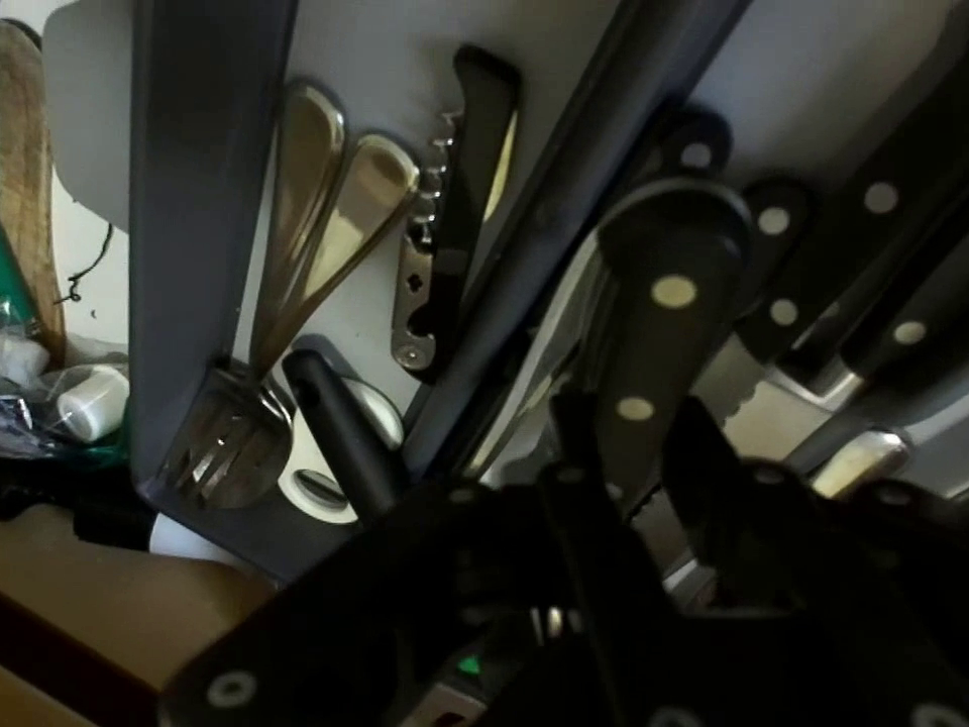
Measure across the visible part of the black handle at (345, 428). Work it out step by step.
True size ≈ 2.4 cm
Edges: (317, 446), (366, 415)
Size in pixels = √((366 − 317)² + (446 − 415)²) = 58 px
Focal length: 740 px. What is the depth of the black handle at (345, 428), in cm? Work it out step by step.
Depth = focal length × true size / size in pixels = 740 × 2.4 / 58 = 30.6 cm
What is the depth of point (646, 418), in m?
0.156
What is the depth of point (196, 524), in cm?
35.8
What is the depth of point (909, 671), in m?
0.075
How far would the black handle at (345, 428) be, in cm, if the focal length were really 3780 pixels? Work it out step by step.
Depth = focal length × true size / size in pixels = 3780 × 2.4 / 58 = 156.4 cm
